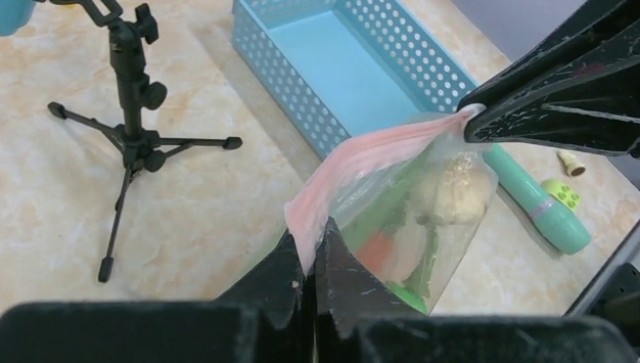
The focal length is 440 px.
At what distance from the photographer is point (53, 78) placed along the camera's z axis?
47.2 cm

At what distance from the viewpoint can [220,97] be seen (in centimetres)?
52.7

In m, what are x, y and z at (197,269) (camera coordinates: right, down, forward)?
(-0.118, 0.084, 0.424)

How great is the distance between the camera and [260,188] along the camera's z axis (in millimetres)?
486

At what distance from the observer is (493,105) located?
213mm

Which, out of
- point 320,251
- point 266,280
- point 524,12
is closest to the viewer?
point 266,280

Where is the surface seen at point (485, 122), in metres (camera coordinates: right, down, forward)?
(0.079, -0.029, 0.213)

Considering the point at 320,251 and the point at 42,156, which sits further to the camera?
the point at 42,156

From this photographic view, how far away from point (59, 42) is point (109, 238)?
251 mm

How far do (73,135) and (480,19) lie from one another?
713 mm

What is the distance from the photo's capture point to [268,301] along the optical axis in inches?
3.16

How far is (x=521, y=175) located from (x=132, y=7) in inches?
21.44

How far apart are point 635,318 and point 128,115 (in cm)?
54.5

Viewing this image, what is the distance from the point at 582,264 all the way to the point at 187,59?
567 mm

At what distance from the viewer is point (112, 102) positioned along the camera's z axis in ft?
1.576

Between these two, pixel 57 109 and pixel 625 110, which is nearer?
pixel 625 110

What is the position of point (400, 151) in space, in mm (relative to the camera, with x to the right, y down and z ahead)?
(34, -13, 189)

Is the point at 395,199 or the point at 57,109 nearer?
the point at 395,199

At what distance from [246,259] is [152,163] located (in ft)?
0.431

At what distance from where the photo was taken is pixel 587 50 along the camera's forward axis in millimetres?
195

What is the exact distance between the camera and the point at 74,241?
1.315ft

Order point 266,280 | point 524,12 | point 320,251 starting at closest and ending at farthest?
point 266,280 → point 320,251 → point 524,12

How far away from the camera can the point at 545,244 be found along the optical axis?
57.3 cm
